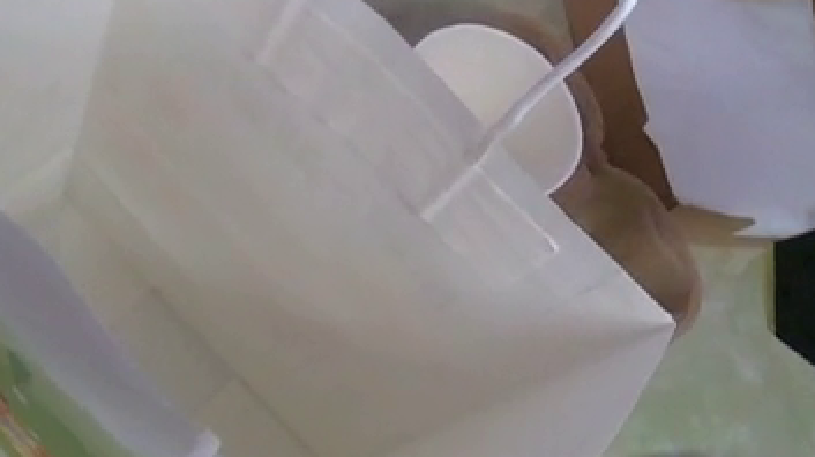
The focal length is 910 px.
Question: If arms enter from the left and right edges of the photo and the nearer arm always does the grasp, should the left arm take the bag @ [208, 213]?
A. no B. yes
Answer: B.

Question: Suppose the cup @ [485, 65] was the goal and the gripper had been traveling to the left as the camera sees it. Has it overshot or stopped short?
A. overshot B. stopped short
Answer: A.

